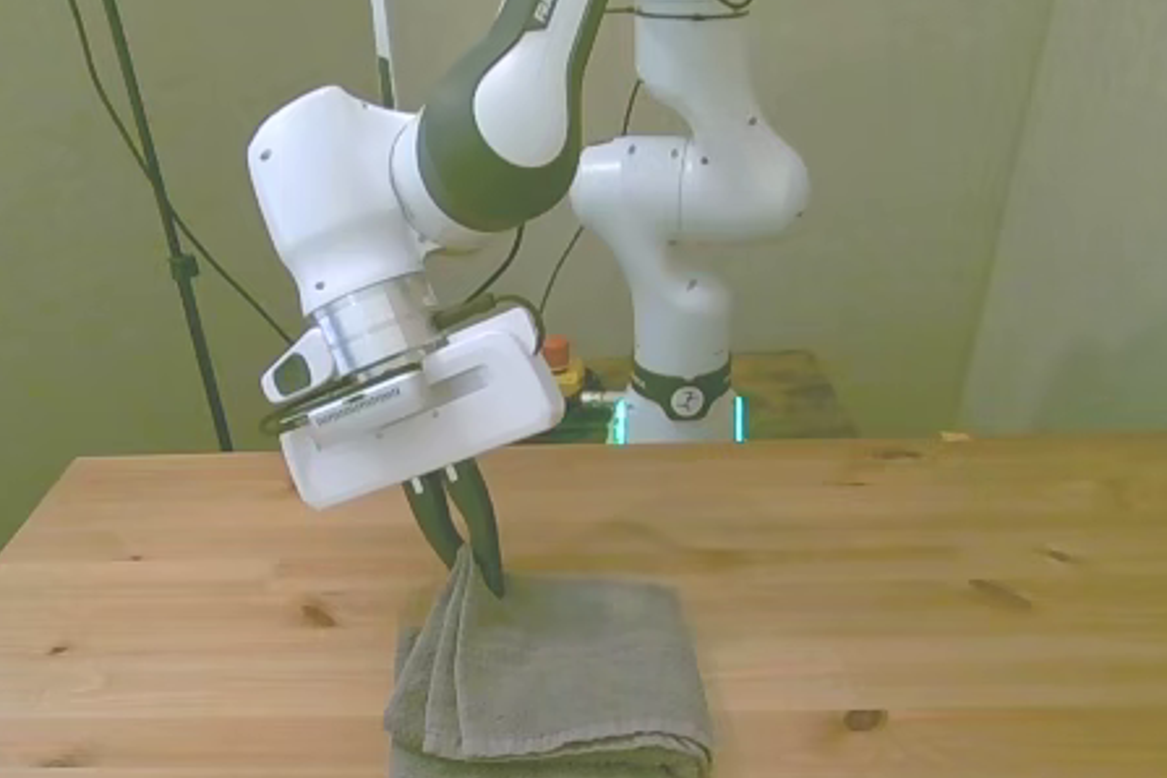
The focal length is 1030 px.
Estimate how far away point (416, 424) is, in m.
0.690
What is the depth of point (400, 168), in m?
0.664
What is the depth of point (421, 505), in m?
0.713
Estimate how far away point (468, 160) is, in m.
0.601
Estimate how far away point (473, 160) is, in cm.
60.0
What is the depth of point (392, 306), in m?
0.657
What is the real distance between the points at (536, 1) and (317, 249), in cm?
20.1
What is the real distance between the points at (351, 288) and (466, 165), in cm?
10.8
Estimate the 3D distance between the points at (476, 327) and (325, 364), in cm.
10.2
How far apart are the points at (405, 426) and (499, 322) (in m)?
0.096
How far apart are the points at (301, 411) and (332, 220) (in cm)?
13.1
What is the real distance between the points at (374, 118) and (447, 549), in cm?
29.1
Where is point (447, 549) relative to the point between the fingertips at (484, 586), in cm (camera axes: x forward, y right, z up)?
-1.2, -2.5, 2.6
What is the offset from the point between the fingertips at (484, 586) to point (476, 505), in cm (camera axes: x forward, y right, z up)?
-2.2, -0.4, 5.7
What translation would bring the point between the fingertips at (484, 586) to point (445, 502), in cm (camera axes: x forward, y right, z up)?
-1.0, -2.7, 5.9
